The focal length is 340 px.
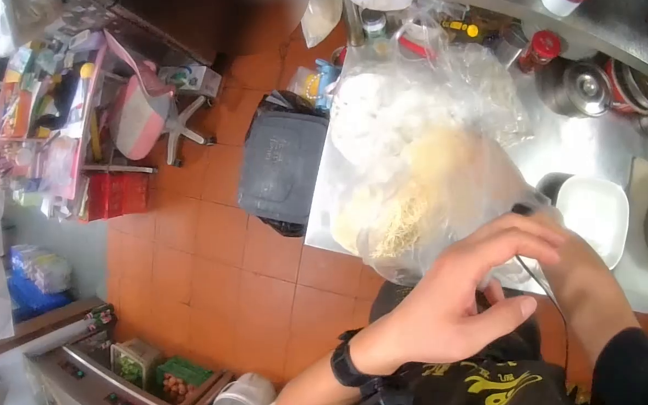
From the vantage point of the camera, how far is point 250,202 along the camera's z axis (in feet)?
3.636

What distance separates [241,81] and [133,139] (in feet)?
2.111

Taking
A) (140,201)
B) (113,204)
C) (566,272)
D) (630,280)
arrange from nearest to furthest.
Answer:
(566,272), (630,280), (113,204), (140,201)

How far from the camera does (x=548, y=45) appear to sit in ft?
1.738

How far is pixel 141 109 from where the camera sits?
4.467 feet

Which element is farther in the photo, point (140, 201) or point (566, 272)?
point (140, 201)

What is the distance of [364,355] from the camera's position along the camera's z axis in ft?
0.839

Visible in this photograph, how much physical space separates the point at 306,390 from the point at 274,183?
804mm

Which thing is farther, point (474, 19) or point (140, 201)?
point (140, 201)

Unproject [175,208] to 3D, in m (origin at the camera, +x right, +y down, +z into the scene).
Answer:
(-0.864, 0.020, 1.806)

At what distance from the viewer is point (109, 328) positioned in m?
1.934

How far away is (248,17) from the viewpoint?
5.217 feet

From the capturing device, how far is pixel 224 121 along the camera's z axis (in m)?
1.675

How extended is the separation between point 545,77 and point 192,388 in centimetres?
210.5

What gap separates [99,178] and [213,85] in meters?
0.755

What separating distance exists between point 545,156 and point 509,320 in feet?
2.084

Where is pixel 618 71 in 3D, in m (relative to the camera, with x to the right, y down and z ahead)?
(0.645, -0.326, 0.496)

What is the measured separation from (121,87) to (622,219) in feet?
6.934

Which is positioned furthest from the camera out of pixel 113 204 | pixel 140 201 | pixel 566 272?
pixel 140 201

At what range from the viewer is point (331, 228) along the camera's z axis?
2.335ft

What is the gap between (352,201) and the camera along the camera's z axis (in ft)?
2.194

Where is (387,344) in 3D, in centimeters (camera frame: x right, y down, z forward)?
(4.7, 10.8, 23.6)
